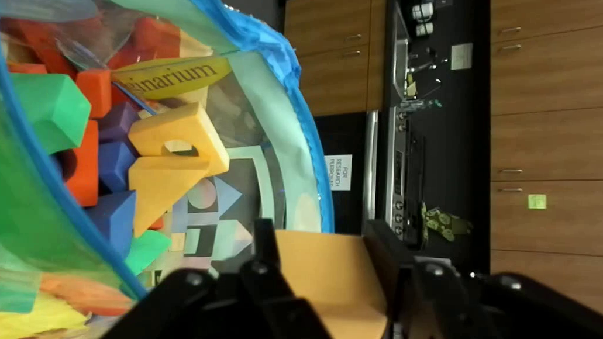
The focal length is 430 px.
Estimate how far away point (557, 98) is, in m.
2.225
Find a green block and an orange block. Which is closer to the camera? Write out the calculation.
Green block: pixel (52, 109), depth ≈ 27.3 cm
Orange block: pixel (332, 276), depth ≈ 14.7 cm
Depths: 14.7 < 27.3
Answer: orange block
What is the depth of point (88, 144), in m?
0.369
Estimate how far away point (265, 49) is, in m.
0.314
